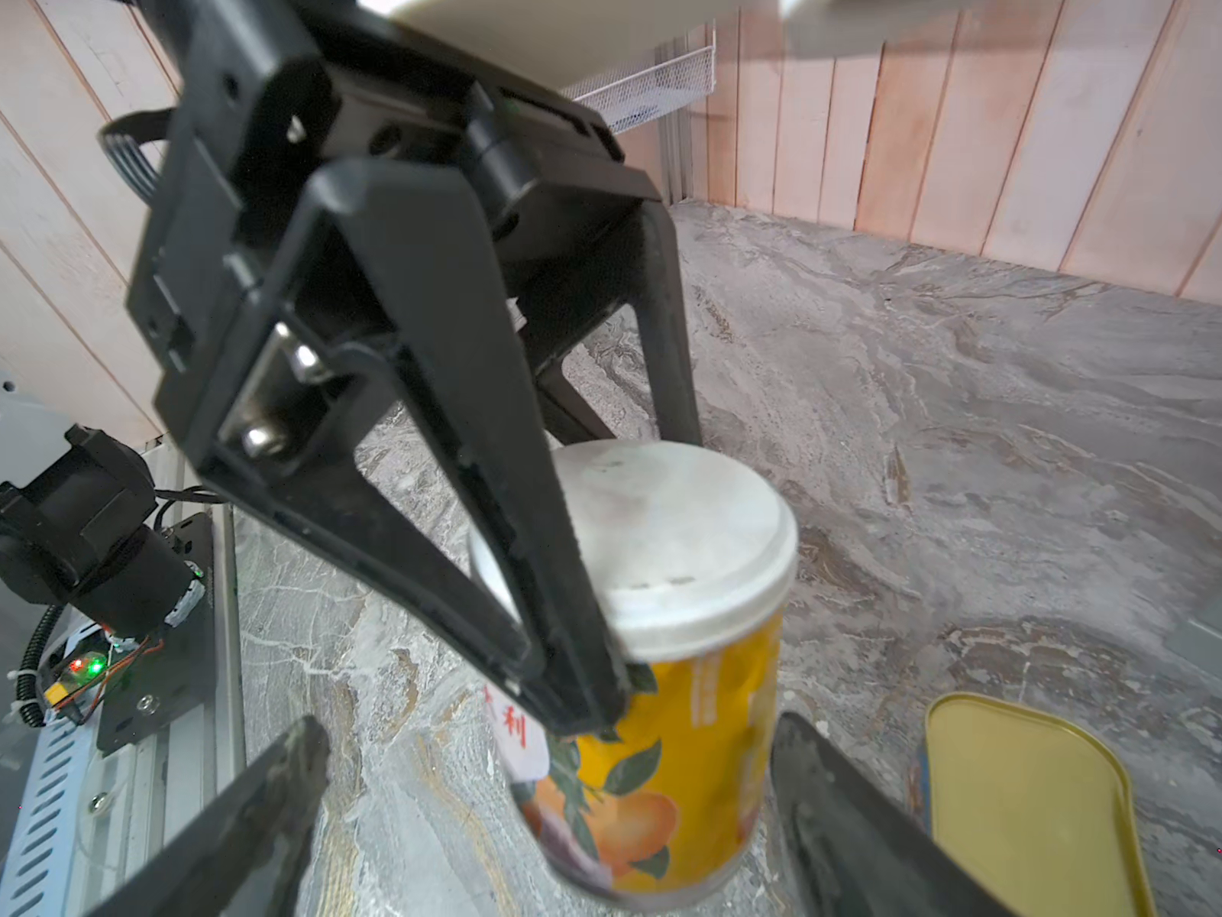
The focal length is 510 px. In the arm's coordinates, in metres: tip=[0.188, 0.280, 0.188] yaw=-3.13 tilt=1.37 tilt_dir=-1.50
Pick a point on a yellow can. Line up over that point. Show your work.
Yellow can: at (639, 800)
Going straight down, the gripper lands at: (540, 741)
Offset right in the image ≈ 0.016 m
Offset up in the image ≈ -0.008 m
Image right, in the arm's axes = (cos(yaw), sin(yaw)) = (cos(-3.13), sin(-3.13)) = (-1.000, -0.012)
Image up, in the arm's axes = (-sin(yaw), cos(yaw)) = (0.012, -1.000)
Move = offset right × image right + offset up × image up = 0.016 × (-1.000, -0.012) + (-0.008) × (0.012, -1.000) = (-0.016, 0.008) m
New position = tip + move = (0.188, 0.280) + (-0.016, 0.008) = (0.172, 0.288) m
Distance to move = √((-0.016)² + 0.008²) = 0.018 m
Lined up already (within 0.02 m)? 0.018 < 0.02, so yes
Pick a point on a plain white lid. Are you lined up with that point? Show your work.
Plain white lid: at (685, 526)
Going straight down, the gripper lands at: (540, 741)
Offset right in the image ≈ 0.032 m
Offset up in the image ≈ 0.024 m
Image right, in the arm's axes = (cos(yaw), sin(yaw)) = (cos(-3.13), sin(-3.13)) = (-1.000, -0.012)
Image up, in the arm's axes = (-sin(yaw), cos(yaw)) = (0.012, -1.000)
Move = offset right × image right + offset up × image up = 0.032 × (-1.000, -0.012) + 0.024 × (0.012, -1.000) = (-0.032, -0.024) m
New position = tip + move = (0.188, 0.280) + (-0.032, -0.024) = (0.156, 0.256) m
Distance to move = √((-0.032)² + (-0.024)²) = 0.040 m
Lined up (within 0.02 m)? 0.040 ≥ 0.02, so no
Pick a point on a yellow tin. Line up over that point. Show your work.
Yellow tin: at (1016, 785)
Going straight down, the gripper lands at: (540, 741)
Offset right in the image ≈ 0.134 m
Offset up in the image ≈ 0.026 m (measured parallel to the ground, though from here the point appears below the landing spot)
Image right, in the arm's axes = (cos(yaw), sin(yaw)) = (cos(-3.13), sin(-3.13)) = (-1.000, -0.012)
Image up, in the arm's axes = (-sin(yaw), cos(yaw)) = (0.012, -1.000)
Move = offset right × image right + offset up × image up = 0.134 × (-1.000, -0.012) + 0.026 × (0.012, -1.000) = (-0.134, -0.028) m
New position = tip + move = (0.188, 0.280) + (-0.134, -0.028) = (0.054, 0.252) m
Distance to move = √((-0.134)² + (-0.028)²) = 0.137 m
Lined up already (within 0.02 m)? 0.137 ≥ 0.02, so no
